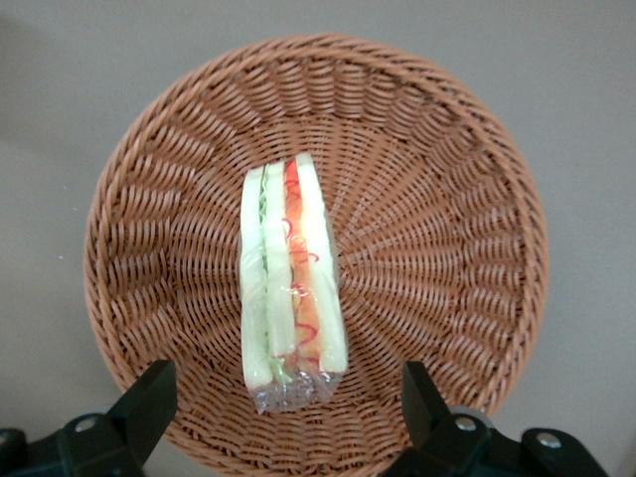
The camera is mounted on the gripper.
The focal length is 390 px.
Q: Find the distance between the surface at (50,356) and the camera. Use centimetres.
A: 29.1 centimetres.
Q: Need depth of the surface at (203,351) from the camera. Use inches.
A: 11.4 inches.
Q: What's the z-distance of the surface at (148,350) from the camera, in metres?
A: 0.263 metres.
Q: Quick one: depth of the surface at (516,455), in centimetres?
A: 9.8 centimetres.
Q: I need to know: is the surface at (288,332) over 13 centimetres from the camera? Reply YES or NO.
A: YES.
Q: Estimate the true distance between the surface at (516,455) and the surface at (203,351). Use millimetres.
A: 237 millimetres.
